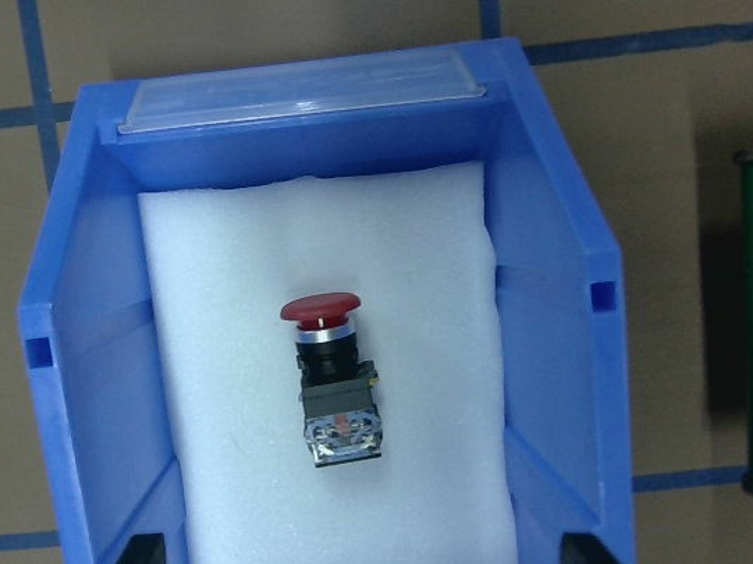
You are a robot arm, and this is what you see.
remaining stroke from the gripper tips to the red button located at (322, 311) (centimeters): 13.4
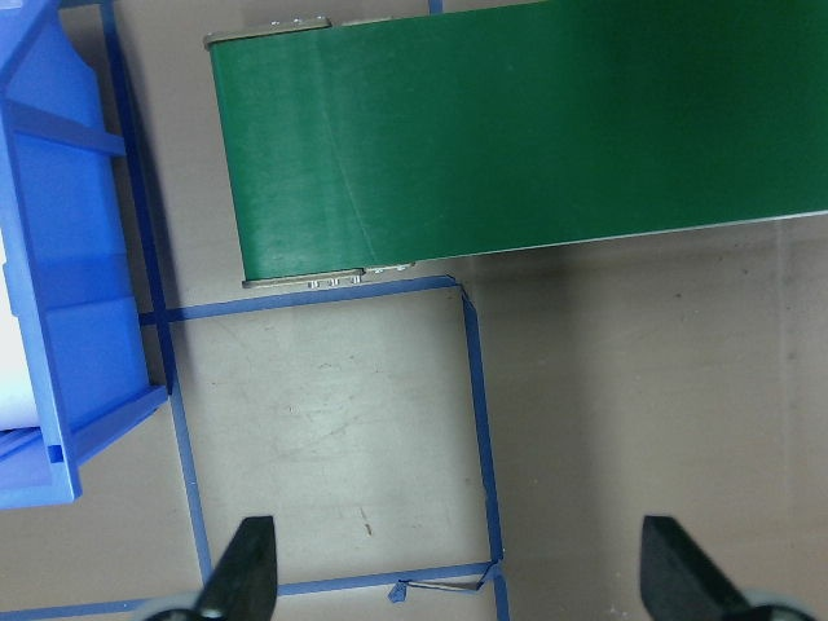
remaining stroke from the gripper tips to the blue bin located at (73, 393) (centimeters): 20.4
